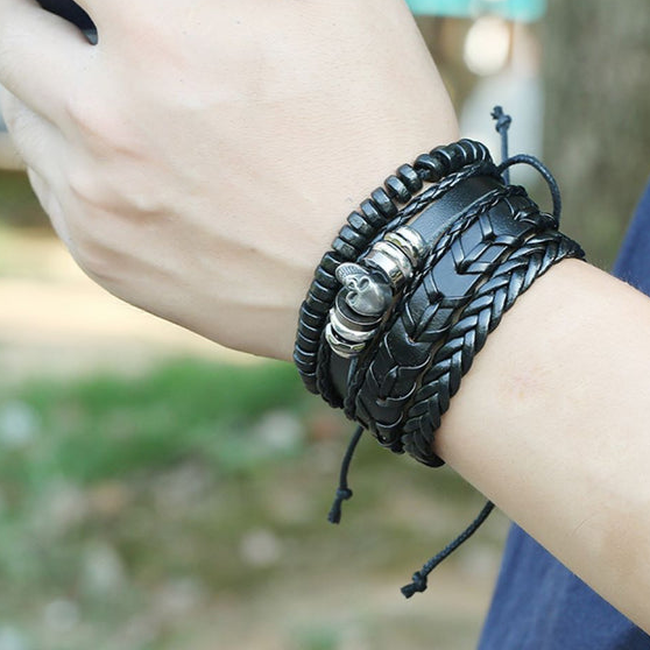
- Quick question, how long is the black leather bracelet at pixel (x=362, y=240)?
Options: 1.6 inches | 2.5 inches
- 2.5 inches
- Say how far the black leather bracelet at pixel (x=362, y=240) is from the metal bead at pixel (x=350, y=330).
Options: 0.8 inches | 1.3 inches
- 0.8 inches
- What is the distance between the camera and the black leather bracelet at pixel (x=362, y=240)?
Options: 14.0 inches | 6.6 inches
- 14.0 inches
